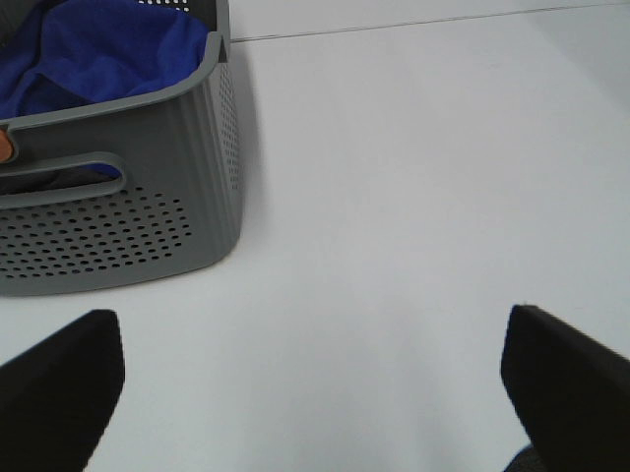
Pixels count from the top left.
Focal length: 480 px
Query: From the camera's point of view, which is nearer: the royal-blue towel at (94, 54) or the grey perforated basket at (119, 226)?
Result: The grey perforated basket.
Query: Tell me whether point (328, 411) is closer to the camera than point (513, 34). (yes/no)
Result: Yes.
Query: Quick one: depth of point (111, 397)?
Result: About 11.4 centimetres.
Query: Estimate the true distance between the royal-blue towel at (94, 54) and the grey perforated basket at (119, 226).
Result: About 27.9 centimetres.
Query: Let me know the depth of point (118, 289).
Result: About 42.3 centimetres.
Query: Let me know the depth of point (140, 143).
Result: About 31.0 centimetres.
